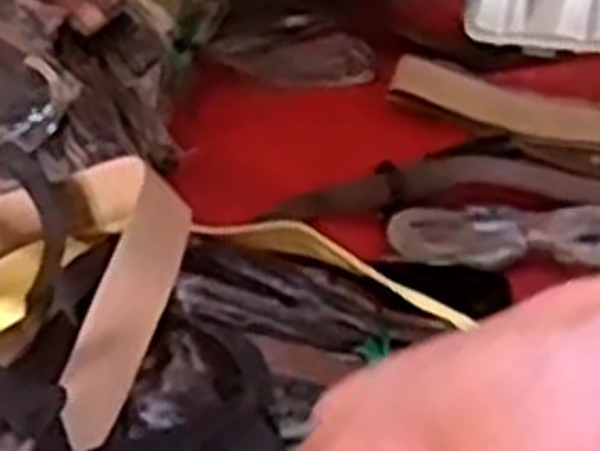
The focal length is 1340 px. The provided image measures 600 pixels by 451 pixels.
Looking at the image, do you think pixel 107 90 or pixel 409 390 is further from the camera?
pixel 107 90

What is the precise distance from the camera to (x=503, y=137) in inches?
41.15

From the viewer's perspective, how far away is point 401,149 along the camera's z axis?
1061mm

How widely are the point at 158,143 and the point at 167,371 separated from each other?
24.9cm

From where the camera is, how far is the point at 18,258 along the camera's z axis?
2.770ft

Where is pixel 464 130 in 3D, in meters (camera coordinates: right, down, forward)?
(0.130, -0.075, 1.063)

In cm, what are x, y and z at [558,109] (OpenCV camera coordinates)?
(20.7, -9.3, 108.0)

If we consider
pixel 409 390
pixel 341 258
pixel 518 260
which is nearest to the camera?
pixel 409 390

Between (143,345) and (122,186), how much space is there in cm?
13.7

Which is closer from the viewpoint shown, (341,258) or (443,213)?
(341,258)

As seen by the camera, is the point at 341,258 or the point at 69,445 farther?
the point at 341,258

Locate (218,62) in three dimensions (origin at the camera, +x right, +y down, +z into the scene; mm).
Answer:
(-67, -133, 1083)

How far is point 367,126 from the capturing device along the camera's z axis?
107.9cm

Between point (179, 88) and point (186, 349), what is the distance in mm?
334

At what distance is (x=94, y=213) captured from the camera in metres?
0.859

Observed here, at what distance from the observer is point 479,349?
0.960 feet

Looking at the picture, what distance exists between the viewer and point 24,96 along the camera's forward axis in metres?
0.909

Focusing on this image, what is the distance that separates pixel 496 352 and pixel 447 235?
2.303 ft

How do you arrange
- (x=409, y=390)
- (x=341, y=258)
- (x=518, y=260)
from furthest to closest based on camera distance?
(x=518, y=260)
(x=341, y=258)
(x=409, y=390)

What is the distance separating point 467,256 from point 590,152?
0.147m

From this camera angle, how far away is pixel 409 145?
1.061 meters

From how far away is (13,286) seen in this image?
844mm

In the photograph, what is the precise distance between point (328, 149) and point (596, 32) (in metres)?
0.236
